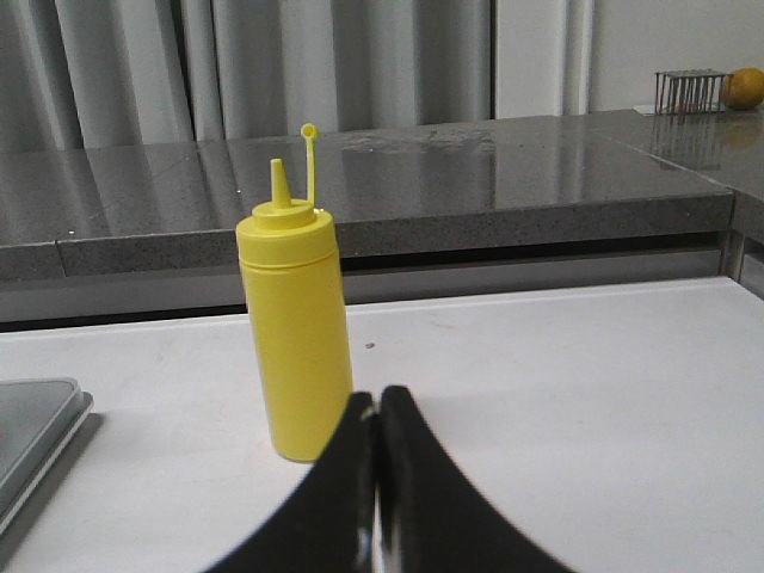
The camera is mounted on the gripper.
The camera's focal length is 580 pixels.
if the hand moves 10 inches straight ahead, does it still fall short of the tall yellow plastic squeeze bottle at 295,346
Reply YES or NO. NO.
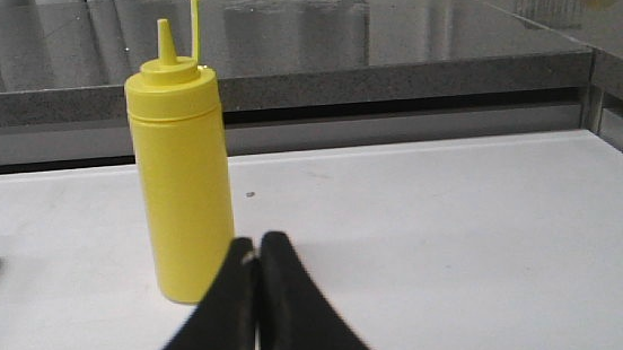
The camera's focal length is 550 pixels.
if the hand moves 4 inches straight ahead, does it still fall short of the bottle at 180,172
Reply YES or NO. YES.
